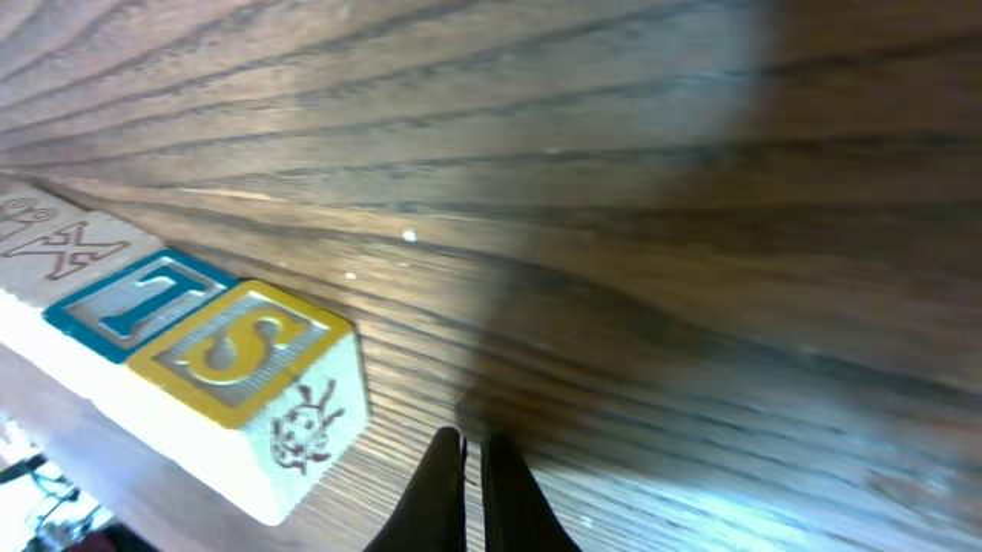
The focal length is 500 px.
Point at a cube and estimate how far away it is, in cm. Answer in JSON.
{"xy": [240, 396], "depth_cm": 8.6}
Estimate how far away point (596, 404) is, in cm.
7.8
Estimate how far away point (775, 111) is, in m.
0.046
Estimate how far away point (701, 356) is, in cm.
6.4
